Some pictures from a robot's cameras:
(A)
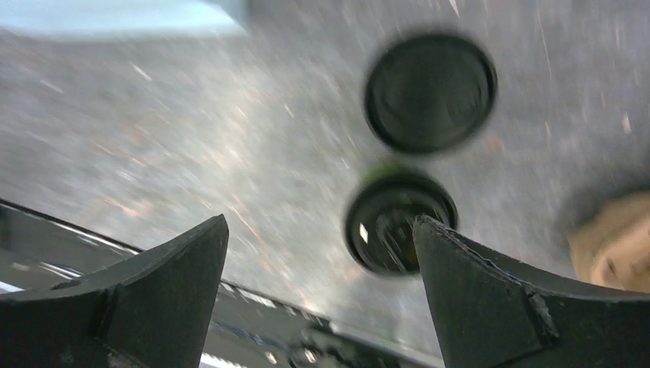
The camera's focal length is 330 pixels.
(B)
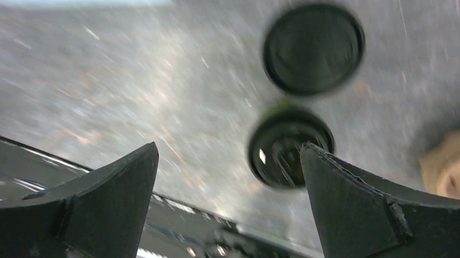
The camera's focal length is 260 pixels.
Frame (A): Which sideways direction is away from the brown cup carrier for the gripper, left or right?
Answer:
left
